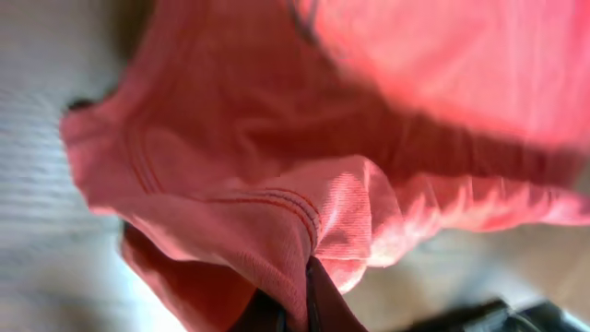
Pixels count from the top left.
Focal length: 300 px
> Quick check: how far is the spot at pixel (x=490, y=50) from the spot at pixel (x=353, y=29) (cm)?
Approximately 16.3 centimetres.
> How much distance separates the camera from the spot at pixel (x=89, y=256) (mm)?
Approximately 189 millimetres.
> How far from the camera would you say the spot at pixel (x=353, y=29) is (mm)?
The camera is 212 millimetres from the spot at pixel (x=353, y=29).
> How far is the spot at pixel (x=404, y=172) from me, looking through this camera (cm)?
29.5 centimetres.
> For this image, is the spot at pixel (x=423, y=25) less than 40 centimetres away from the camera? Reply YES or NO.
YES
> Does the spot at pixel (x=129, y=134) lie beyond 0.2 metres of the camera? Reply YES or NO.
NO
